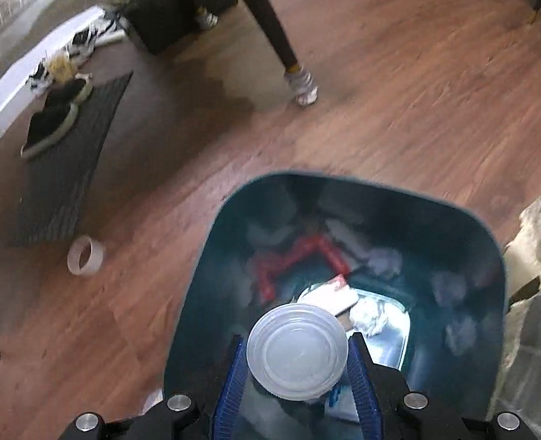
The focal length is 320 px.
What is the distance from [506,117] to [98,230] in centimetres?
93.8

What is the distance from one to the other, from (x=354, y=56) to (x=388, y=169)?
343 millimetres

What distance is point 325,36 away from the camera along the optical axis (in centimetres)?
74.6

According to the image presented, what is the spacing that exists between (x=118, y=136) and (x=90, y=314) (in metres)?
0.46

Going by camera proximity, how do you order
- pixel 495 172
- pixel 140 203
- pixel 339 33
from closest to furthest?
1. pixel 495 172
2. pixel 140 203
3. pixel 339 33

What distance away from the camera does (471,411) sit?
157mm

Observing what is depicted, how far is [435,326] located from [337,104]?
477 millimetres

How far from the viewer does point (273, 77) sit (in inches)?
27.89

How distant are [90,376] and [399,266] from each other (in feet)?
1.99

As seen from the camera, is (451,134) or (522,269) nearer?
(522,269)

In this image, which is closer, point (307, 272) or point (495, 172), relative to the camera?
point (307, 272)

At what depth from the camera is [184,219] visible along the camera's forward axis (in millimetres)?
597

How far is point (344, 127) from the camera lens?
23.66 inches

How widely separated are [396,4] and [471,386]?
3.387 ft

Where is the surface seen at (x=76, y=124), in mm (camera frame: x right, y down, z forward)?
(-625, -324, 856)

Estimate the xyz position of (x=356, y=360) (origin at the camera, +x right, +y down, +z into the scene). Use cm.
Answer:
(3.0, 4.8, 10.0)

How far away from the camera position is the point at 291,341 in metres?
0.12

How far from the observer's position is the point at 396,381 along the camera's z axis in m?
0.08

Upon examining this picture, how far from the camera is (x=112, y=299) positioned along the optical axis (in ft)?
1.86

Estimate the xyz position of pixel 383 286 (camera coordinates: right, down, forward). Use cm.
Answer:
(16.1, 9.3, 42.7)

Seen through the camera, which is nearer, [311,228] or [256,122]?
[311,228]

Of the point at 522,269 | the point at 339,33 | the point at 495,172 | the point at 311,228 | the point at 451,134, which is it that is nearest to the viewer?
the point at 311,228

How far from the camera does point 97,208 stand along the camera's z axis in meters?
0.67
